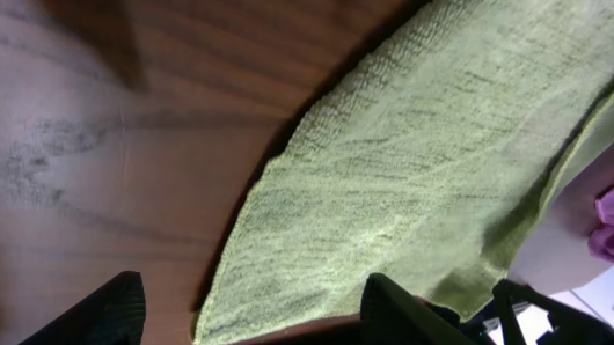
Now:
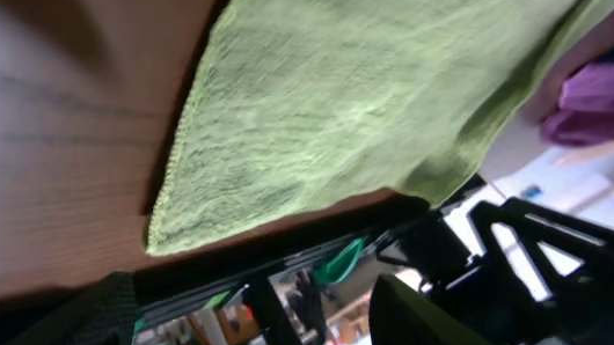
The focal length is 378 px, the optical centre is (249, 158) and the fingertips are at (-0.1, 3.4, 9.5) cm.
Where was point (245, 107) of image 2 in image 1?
[272, 237]
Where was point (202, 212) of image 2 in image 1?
[238, 313]
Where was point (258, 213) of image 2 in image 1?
[286, 316]
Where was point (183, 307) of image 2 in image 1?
out of view
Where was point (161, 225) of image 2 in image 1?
[206, 322]
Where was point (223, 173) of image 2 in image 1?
[257, 282]
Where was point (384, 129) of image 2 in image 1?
[397, 248]
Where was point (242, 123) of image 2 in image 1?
[271, 247]
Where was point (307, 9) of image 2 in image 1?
[314, 177]
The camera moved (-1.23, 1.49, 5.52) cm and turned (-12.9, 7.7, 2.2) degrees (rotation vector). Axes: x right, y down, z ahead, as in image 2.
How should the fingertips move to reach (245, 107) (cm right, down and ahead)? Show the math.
Same point in image 1: (272, 237)
Lens distortion: small
With the camera's turn undone = (272, 237) rotated by (12.9, -7.7, -2.2) degrees = (222, 151)
Disparity in y = 151 − 107 = 44 px
Pixels from centre = 151 − 158 = -7 px
Depth = (focal length × move down − pixels from centre × move ahead) / disparity = (378 × 1.49 − (-7) × 5.52) / 44 = (563.22 − (-38.64)) / 44 = 601.86 / 44 = 13.7 cm
Right of the camera = (x − centre x) × depth / focal length = (245 − 249) × 13.7 / 378 = -0.1 cm
Down from the camera = (y − centre y) × depth / focal length = (107 − 158) × 13.7 / 378 = -1.8 cm
From the fingertips = (right, down, depth) − fingertips = (-0.1, -1.8, 13.7) − (-0.1, 3.4, 9.5) = (0.0, -5.2, 4.2) cm
Is that point where the fingertips would close? no
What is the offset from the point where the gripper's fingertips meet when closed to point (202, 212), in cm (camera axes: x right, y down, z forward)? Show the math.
Same point in image 1: (238, 313)
Lens distortion: small
With the camera's turn undone = (238, 313) rotated by (12.9, -7.7, -2.2) degrees = (193, 223)
Disparity in y = 223 − 212 = 11 px
Pixels from centre = 223 − 158 = 65 px
Depth = (focal length × move down − pixels from centre × move ahead) / disparity = (378 × 1.49 − 65 × 5.52) / 11 = (563.22 − 358.8) / 11 = 204.42 / 11 = 18.6 cm
Right of the camera = (x − centre x) × depth / focal length = (202 − 249) × 18.6 / 378 = -2.3 cm
Down from the camera = (y − centre y) × depth / focal length = (212 − 158) × 18.6 / 378 = 2.7 cm
From the fingertips = (right, down, depth) − fingertips = (-2.3, 2.7, 18.6) − (-0.1, 3.4, 9.5) = (-2.2, -0.7, 9.1) cm
Is that point where the fingertips would close? no
